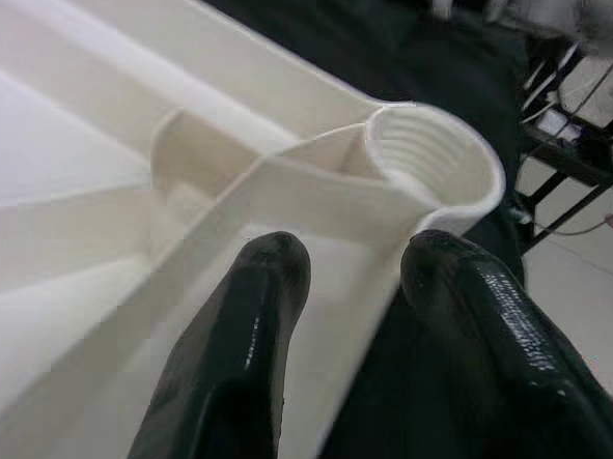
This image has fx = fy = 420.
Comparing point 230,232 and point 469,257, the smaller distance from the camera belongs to point 469,257.
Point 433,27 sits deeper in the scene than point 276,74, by 0.114 metres.
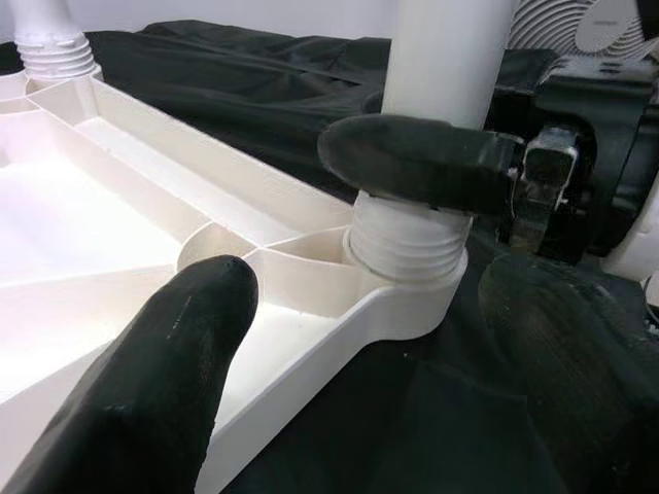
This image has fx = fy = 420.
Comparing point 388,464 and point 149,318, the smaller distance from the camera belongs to point 149,318.
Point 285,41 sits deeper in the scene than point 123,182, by 0.308 metres.
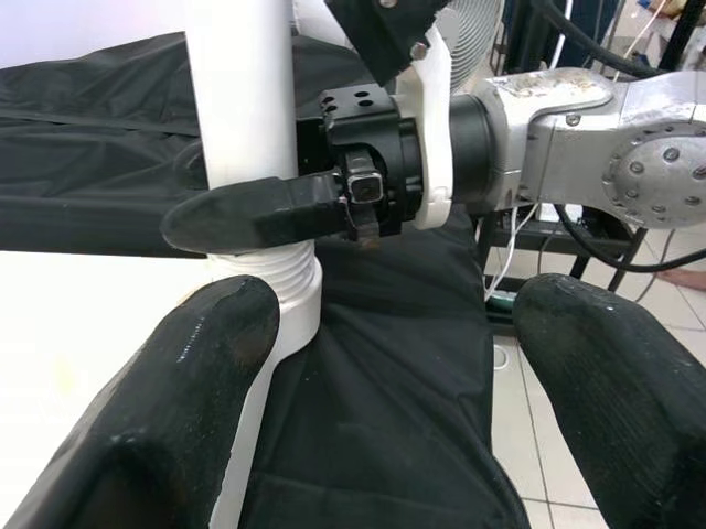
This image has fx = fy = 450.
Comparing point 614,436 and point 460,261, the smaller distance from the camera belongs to point 614,436.
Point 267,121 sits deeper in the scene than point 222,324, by 0.094 metres.
